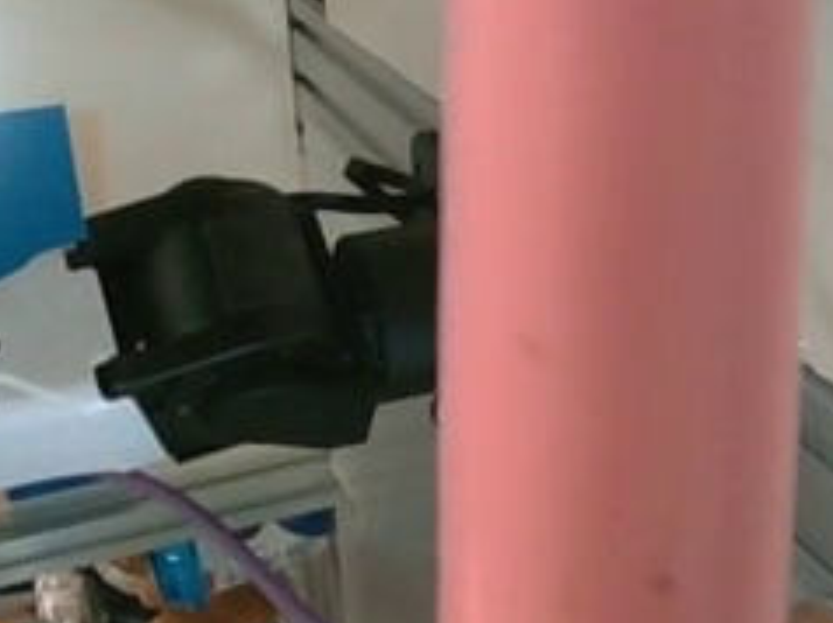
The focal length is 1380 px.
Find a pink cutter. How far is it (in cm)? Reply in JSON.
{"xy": [617, 351], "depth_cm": 4.6}
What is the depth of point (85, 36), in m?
0.705
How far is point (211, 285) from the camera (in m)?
0.433
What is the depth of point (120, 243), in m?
0.439
